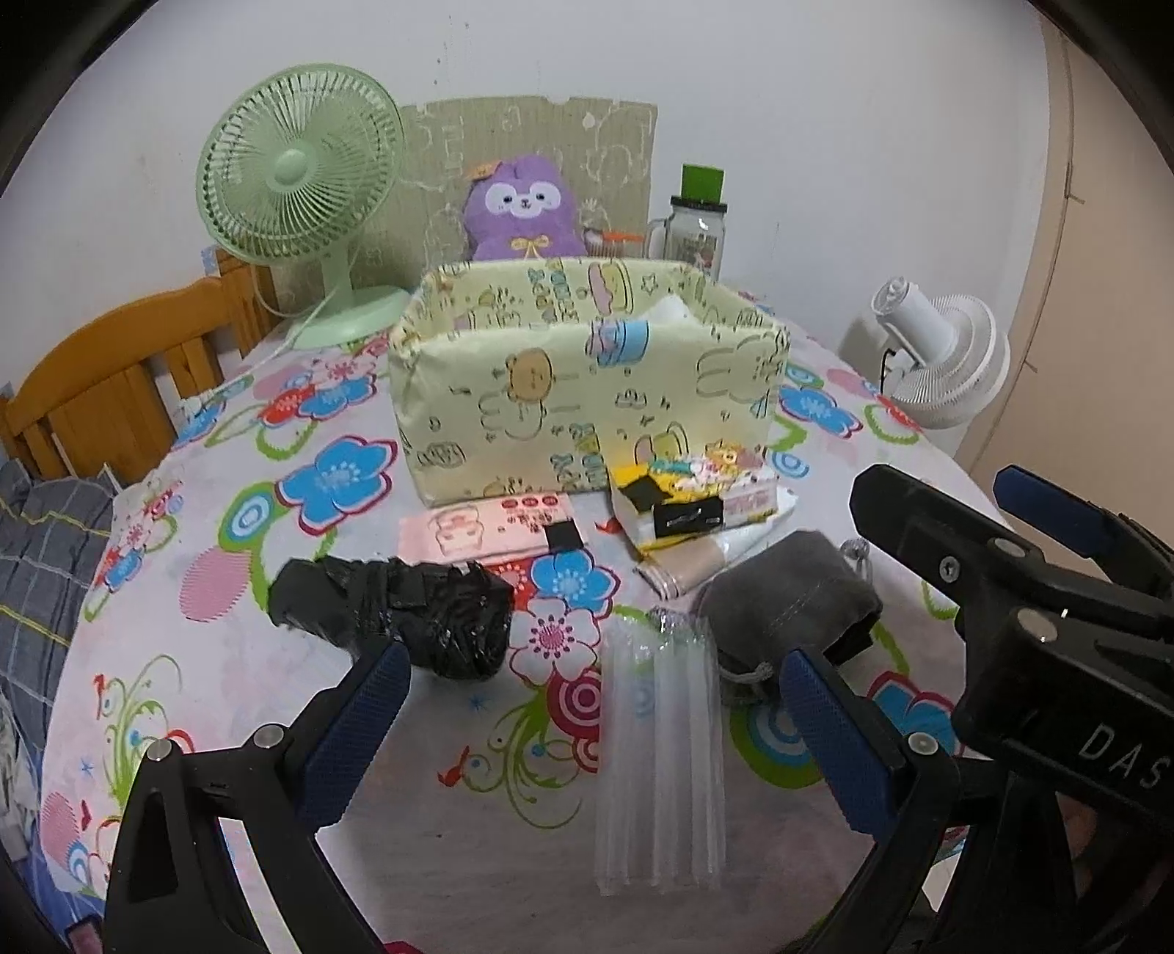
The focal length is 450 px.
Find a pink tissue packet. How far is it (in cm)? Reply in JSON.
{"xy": [527, 525], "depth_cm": 21.9}
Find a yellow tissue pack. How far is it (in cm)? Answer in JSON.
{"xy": [666, 501], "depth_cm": 19.7}
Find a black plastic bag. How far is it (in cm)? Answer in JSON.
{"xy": [450, 617], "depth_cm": 15.9}
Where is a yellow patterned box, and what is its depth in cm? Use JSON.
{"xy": [532, 372], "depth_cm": 18.4}
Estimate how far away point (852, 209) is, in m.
0.57
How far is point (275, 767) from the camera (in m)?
0.06
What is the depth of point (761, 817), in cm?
13.0
